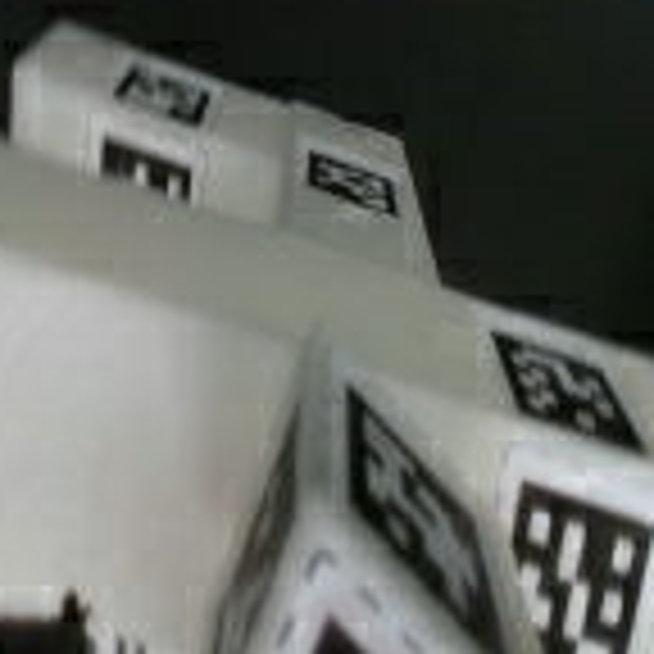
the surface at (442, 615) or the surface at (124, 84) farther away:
The surface at (124, 84).
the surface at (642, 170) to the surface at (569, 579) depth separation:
9.1 cm.
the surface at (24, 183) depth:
10.6 cm.
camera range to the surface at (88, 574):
10.2 cm.
